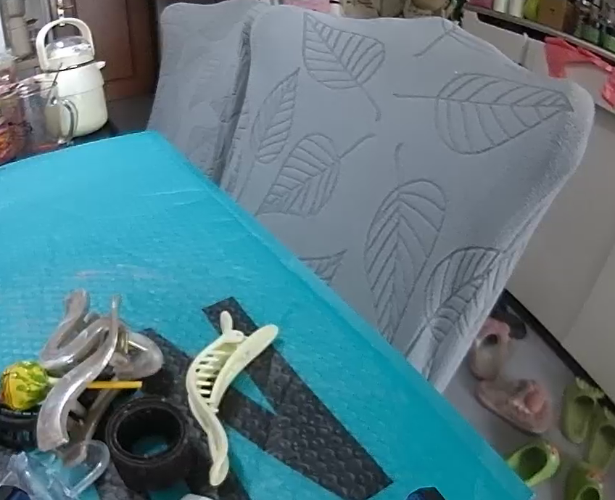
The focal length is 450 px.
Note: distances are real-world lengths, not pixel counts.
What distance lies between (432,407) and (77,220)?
347 millimetres

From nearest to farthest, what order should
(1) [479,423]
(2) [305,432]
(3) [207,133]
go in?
(2) [305,432]
(3) [207,133]
(1) [479,423]

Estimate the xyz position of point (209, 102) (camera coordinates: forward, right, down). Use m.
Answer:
(0.799, -0.168, -0.283)

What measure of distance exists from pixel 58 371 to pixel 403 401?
18.9cm

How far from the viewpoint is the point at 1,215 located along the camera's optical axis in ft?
1.304

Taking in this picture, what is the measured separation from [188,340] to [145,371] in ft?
0.175

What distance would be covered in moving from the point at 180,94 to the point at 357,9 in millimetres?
1417

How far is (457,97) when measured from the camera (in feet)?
1.293

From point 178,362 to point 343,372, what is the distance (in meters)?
0.099

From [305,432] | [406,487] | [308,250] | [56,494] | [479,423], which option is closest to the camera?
[56,494]

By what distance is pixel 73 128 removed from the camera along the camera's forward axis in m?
0.537

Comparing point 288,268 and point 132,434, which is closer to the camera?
point 132,434

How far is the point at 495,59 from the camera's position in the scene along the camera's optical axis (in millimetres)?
386

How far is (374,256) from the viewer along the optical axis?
1.437 ft

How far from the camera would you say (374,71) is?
47.0cm

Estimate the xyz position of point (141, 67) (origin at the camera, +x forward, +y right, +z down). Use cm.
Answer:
(364.4, -137.9, -173.4)

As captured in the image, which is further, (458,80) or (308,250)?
(308,250)

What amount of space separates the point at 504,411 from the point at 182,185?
1108mm

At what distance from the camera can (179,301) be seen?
30.1 cm

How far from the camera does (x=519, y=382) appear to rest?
122.6 cm

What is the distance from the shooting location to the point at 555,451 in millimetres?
1001

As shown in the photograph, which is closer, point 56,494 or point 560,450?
point 56,494

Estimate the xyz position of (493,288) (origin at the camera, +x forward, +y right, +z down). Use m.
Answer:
(0.363, 0.161, 0.025)
